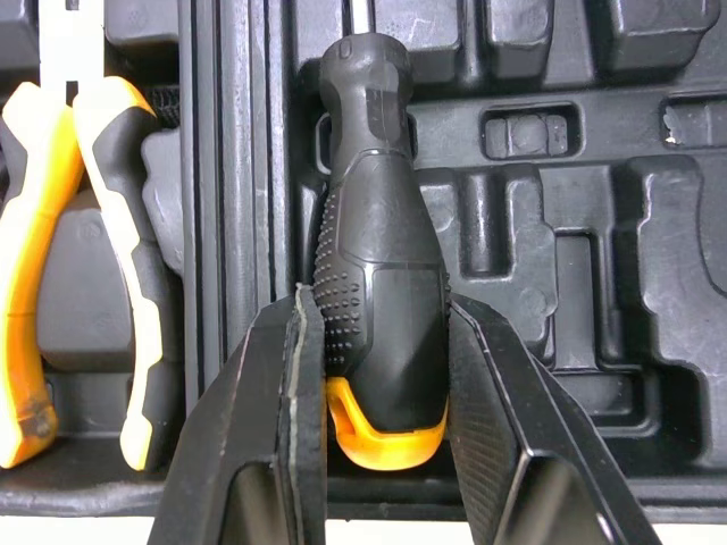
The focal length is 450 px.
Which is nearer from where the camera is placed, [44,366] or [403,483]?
[403,483]

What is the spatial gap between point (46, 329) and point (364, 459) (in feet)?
0.30

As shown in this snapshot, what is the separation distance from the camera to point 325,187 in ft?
0.38

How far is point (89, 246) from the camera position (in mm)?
116

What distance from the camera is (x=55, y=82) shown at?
0.372 feet

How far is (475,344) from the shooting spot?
75 millimetres

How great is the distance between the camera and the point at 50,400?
12.5 centimetres

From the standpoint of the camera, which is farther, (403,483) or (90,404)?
(90,404)

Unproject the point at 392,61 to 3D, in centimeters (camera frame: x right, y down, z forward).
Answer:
(0.6, -4.5, 9.5)

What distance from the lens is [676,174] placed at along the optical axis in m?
0.10

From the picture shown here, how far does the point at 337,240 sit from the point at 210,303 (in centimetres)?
3.7

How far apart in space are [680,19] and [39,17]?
0.15m

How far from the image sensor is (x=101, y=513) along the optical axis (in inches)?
4.02

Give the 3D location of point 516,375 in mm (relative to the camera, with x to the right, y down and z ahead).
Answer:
(23, 16, 67)

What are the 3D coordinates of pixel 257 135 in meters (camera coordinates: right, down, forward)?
(-0.024, -0.032, 0.104)

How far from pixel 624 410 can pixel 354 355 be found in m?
0.08

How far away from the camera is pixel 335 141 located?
0.10 meters

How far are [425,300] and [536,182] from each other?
1.69 inches

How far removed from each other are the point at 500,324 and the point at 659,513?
6.2 cm

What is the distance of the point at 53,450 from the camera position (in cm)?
12.1
